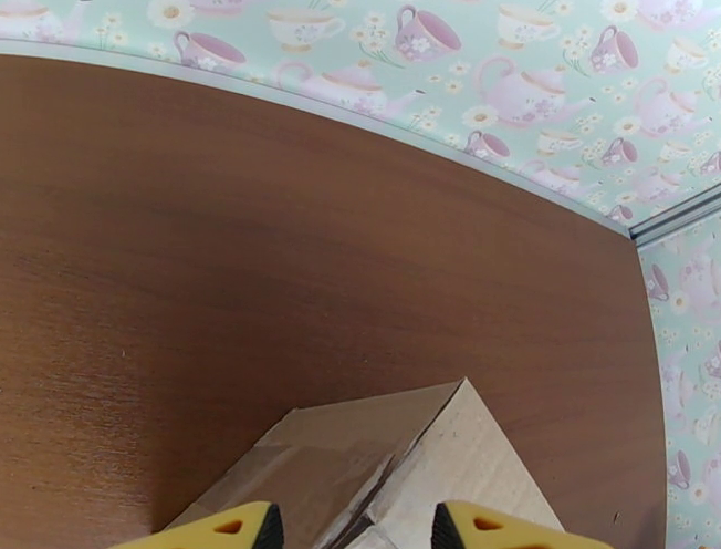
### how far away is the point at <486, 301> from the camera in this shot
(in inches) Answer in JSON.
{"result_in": 16.7}

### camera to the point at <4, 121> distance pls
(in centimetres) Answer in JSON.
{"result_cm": 24.5}

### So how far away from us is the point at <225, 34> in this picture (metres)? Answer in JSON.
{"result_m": 0.341}

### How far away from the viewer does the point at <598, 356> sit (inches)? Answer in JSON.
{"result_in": 19.9}

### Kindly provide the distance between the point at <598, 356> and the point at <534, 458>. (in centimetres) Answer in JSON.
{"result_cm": 18.0}

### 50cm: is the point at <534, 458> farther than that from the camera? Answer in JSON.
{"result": false}

